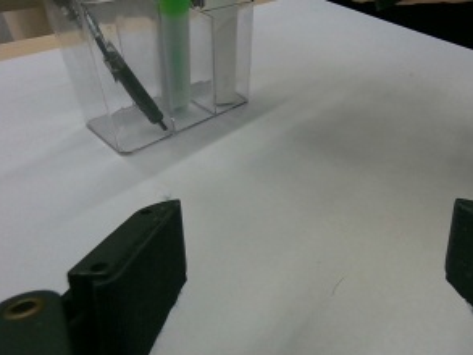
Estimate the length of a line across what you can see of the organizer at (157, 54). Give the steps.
Physical size ≈ 13.2 cm
Edge pixels: (71, 76), (249, 76)
Apparent size = 249 - 71 = 178 px
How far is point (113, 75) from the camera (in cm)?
21.1
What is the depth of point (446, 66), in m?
0.44
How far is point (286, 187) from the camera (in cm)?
24.3
